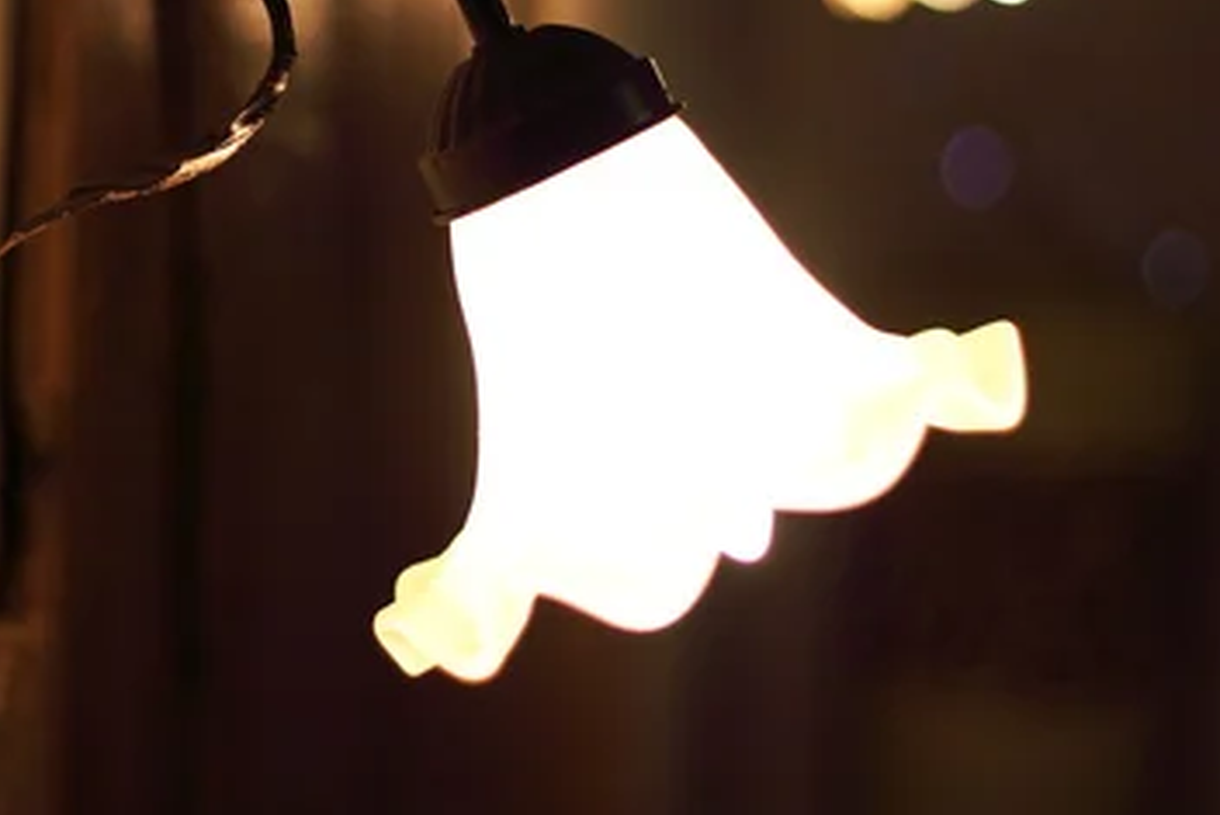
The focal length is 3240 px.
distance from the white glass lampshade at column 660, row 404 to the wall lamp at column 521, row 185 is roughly 5.3 centimetres
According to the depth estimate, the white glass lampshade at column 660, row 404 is 66.1 centimetres from the camera.
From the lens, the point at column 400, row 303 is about 137.0 centimetres away.
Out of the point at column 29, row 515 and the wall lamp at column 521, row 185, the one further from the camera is the point at column 29, row 515.
